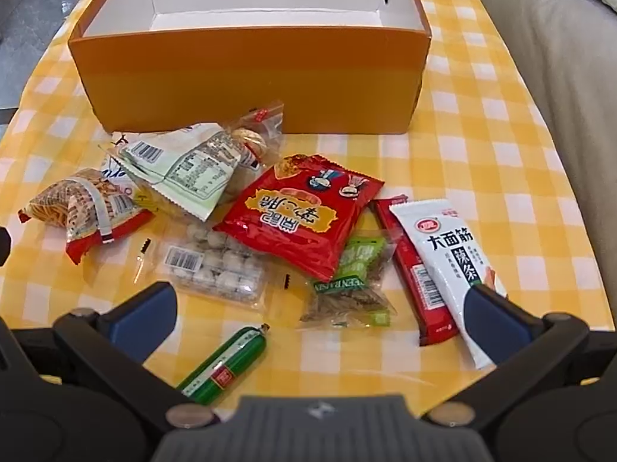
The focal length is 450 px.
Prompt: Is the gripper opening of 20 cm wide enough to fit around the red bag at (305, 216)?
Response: yep

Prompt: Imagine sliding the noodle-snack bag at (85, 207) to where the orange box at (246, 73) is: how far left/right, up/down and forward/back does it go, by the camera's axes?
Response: 11.3 cm right / 10.6 cm up / 5.2 cm forward

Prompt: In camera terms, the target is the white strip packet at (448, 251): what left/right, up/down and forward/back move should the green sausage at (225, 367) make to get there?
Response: 15.4 cm right / 6.7 cm up / 5.4 cm forward

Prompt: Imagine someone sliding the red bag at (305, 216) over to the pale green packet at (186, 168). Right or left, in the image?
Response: left

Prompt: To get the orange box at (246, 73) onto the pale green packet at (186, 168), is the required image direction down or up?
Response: down

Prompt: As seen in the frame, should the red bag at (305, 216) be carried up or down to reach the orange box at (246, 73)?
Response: up

